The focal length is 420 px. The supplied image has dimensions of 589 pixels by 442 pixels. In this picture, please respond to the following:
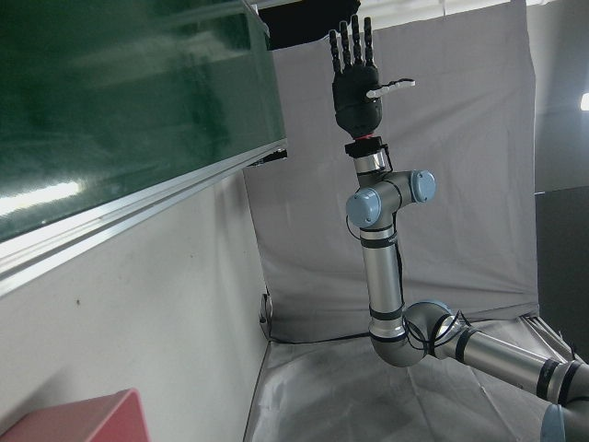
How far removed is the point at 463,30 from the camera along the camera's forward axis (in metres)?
1.25

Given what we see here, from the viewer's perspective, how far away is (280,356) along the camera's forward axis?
1345 mm

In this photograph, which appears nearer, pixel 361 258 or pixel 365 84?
pixel 365 84

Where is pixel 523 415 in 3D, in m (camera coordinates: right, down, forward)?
(0.547, 0.470, 1.019)

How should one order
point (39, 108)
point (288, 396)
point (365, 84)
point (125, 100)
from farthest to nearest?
point (288, 396) → point (365, 84) → point (125, 100) → point (39, 108)

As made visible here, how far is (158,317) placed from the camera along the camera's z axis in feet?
2.26

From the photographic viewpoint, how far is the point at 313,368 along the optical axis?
4.237 ft

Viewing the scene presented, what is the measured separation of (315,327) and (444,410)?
52.7 centimetres

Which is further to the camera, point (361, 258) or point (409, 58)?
point (361, 258)

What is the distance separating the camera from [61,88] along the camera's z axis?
0.661ft

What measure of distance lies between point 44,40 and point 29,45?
0.01 meters

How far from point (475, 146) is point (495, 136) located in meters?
0.07

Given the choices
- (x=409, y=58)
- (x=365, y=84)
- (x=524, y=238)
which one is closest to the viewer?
(x=365, y=84)

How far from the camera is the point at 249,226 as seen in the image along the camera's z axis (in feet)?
4.60

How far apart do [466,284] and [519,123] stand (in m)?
0.54

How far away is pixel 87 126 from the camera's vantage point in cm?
21.9

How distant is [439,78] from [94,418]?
4.121 ft

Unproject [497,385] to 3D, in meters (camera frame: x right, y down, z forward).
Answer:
(0.536, 0.438, 1.127)

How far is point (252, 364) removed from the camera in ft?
3.93

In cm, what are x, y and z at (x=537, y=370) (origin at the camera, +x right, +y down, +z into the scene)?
(50.5, 31.3, 88.4)

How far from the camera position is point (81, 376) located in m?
0.48

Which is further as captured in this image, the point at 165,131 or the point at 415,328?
the point at 415,328

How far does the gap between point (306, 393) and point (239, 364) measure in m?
0.24
